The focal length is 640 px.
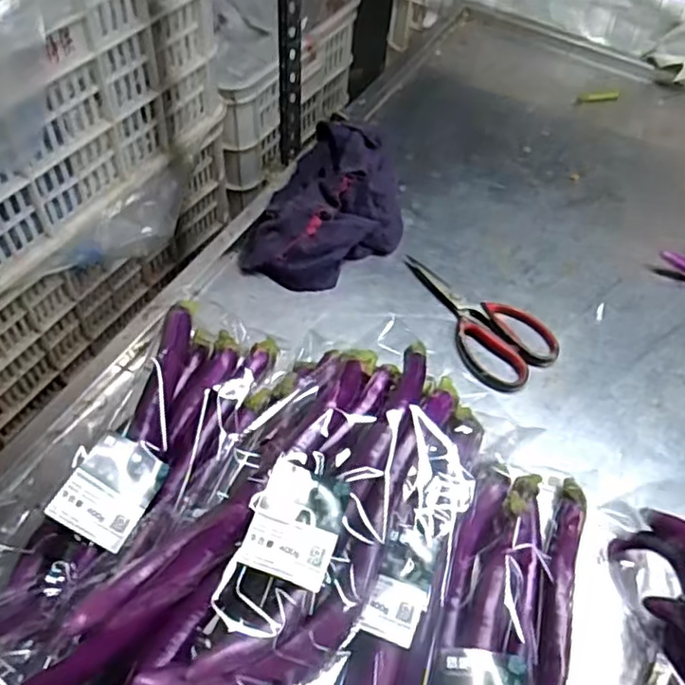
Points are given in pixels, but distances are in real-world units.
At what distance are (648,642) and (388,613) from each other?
0.740 ft

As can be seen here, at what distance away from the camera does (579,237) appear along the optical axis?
0.774 meters

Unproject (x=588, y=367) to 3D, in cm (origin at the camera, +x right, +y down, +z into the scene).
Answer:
(25.4, 2.5, 66.3)

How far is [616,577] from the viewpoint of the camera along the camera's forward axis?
545 millimetres

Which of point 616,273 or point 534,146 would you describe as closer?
point 616,273

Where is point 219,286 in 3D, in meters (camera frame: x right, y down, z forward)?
(-0.134, -0.061, 0.702)

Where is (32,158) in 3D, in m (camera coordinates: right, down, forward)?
(-0.360, -0.214, 0.748)

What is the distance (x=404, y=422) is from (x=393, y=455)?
2.9 centimetres

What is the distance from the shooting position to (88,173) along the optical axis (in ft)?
2.783

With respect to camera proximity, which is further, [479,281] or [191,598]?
[479,281]

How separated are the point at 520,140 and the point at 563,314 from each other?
30.8 centimetres

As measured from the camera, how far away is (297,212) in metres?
0.713

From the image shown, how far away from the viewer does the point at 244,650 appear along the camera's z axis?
1.311ft

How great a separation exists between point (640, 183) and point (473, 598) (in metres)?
0.638

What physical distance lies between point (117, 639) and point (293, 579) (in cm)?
11.6

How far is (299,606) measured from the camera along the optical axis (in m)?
0.426

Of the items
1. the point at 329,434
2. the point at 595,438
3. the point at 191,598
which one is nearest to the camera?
the point at 191,598

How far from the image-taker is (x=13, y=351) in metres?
0.874

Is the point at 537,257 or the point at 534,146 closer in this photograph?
the point at 537,257

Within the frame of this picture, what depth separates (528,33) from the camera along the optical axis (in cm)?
105.4

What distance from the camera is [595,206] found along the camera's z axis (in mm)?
811

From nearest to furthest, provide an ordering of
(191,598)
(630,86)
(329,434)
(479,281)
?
(191,598)
(329,434)
(479,281)
(630,86)

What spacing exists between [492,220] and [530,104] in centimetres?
26.4
